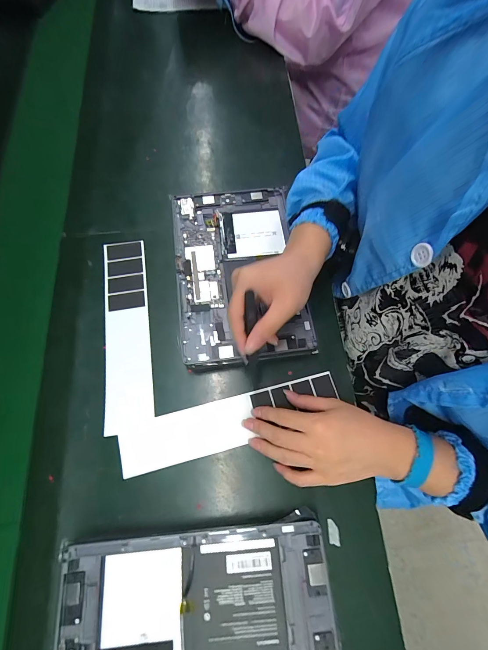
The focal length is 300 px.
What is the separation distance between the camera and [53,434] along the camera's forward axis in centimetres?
34.5

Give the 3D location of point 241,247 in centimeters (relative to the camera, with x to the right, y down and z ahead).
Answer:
(-0.3, -10.9, 41.4)

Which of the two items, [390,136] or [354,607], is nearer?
[390,136]

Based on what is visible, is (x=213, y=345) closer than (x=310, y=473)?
No

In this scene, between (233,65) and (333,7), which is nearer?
(333,7)

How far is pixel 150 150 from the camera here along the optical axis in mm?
495

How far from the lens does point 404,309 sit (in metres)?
0.294

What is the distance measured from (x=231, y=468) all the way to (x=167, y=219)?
13.85 inches

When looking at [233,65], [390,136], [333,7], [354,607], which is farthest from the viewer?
[233,65]

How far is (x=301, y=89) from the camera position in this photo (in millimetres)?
770

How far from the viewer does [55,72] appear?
0.874 meters

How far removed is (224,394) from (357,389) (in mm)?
213

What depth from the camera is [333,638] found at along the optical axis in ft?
0.891

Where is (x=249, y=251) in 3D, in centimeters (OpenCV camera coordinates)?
(0.7, -10.2, 41.2)

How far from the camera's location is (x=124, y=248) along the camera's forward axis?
0.436 meters

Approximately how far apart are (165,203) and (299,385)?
0.328 metres

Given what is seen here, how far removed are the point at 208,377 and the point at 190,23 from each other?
0.788 metres

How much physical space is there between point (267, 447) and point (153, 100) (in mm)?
602

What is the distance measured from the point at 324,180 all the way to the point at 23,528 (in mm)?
533

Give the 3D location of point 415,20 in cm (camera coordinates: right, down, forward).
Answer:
(13.8, -24.5, 23.8)

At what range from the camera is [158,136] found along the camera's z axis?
1.671 feet

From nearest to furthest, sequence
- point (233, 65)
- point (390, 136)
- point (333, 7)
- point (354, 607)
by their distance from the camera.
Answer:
point (390, 136), point (354, 607), point (333, 7), point (233, 65)

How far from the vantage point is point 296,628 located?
0.903 ft
